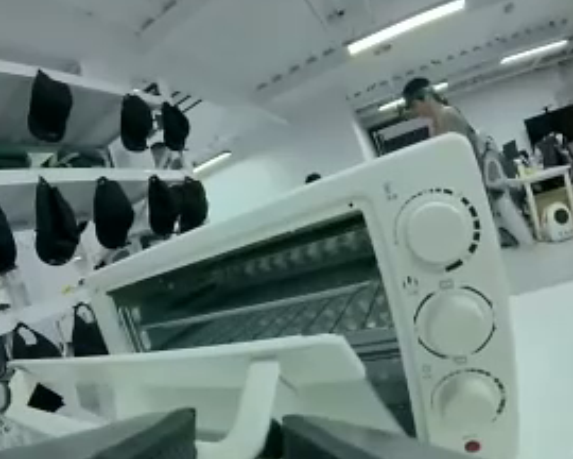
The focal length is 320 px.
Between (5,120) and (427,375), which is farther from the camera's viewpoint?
(5,120)

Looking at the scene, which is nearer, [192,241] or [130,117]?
[192,241]

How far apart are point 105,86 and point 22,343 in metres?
1.091

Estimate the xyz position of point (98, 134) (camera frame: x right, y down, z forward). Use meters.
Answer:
(-1.001, -0.529, 1.522)

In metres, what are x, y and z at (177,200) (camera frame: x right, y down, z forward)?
(-0.473, -0.129, 1.334)

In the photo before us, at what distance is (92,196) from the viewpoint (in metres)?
1.144

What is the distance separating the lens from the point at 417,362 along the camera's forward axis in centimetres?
21.1

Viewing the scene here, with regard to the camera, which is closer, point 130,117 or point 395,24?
point 130,117

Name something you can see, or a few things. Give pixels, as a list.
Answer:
- handle [245,423]

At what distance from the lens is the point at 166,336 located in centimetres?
36.7

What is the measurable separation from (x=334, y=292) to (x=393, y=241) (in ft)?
0.255

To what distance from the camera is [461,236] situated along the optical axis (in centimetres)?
18.2

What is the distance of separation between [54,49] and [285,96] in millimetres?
2915

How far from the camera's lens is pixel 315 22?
117.30 inches

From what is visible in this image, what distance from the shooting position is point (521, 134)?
485.8 cm

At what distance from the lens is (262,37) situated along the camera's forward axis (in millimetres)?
2952

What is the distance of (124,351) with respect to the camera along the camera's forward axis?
348 mm
